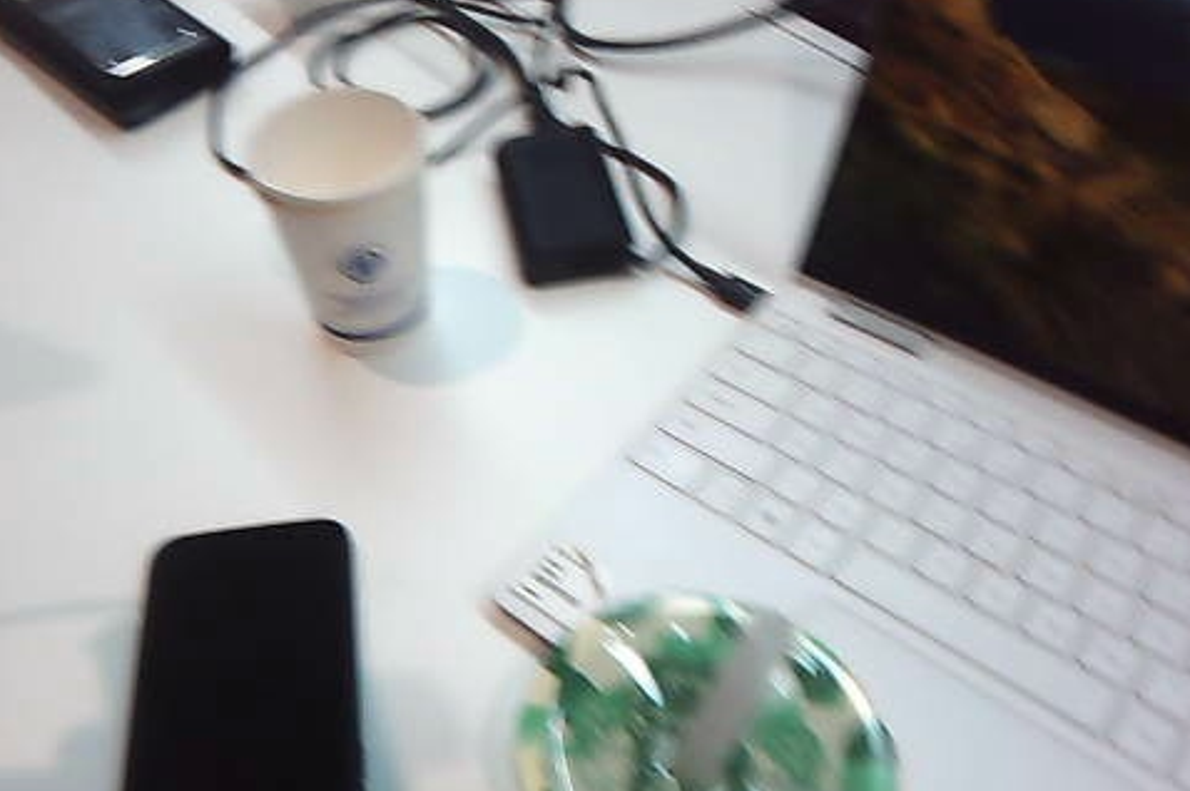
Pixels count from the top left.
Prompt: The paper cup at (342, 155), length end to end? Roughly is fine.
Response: ~101 mm

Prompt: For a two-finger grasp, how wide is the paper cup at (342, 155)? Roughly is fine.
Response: ~58 mm

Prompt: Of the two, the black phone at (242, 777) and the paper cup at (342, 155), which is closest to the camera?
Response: The black phone

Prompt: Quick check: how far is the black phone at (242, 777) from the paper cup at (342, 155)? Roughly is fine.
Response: ~259 mm

